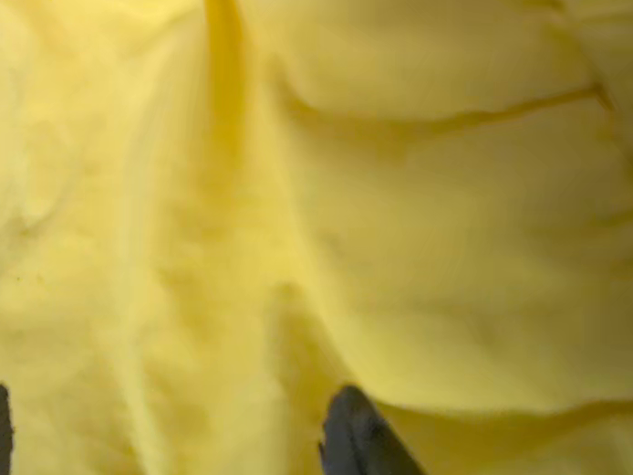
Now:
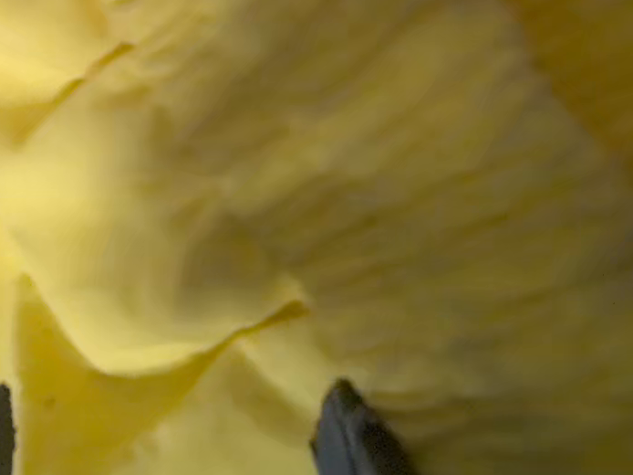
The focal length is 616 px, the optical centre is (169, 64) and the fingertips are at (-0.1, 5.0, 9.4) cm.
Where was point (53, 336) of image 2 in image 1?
[319, 352]
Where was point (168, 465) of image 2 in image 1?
out of view
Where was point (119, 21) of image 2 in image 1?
[605, 70]
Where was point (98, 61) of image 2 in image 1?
[534, 101]
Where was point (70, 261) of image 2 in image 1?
[403, 281]
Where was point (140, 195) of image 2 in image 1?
[539, 238]
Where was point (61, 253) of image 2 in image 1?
[392, 271]
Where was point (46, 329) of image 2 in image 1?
[312, 343]
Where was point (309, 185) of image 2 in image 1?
out of view
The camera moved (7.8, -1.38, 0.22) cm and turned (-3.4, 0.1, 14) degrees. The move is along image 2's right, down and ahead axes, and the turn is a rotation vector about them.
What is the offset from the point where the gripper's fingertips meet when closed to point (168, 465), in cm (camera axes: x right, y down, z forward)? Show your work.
Same point in image 1: out of view, so can't triangulate
Estimated depth ~ 11.7 cm
Right of the camera ~ 0.0 cm
Down from the camera ~ 7.1 cm
Offset = (right, down, depth) - fingertips = (0.0, 7.1, 11.7) - (-0.1, 5.0, 9.4) = (0.1, 2.1, 2.3) cm
Between the fingers? no
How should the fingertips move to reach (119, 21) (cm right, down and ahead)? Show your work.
Same point in image 1: (605, 70)
Lens distortion: small
With the camera's turn undone = (605, 70) rotated by (3.4, -0.1, -14) degrees = (590, -72)
Disparity in x = 590 - 119 = 471 px
Pixels from centre = 590 - 169 = 421 px
Depth = (focal length * move right - pixels from centre * move ahead) / disparity = (616 * 7.8 - 421 * 0.22) / 471 = (4804.8 - 92.62) / 471 = 4712.18 / 471 = 10.0 cm
Right of the camera = (x - centre x) * depth / focal length = (119 - 169) * 10.0 / 616 = -0.8 cm
Down from the camera = (y - centre y) * depth / focal length = (21 - 64) * 10.0 / 616 = -0.7 cm
Offset = (right, down, depth) - fingertips = (-0.8, -0.7, 10.0) - (-0.1, 5.0, 9.4) = (-0.7, -5.7, 0.6) cm
Between the fingers? no
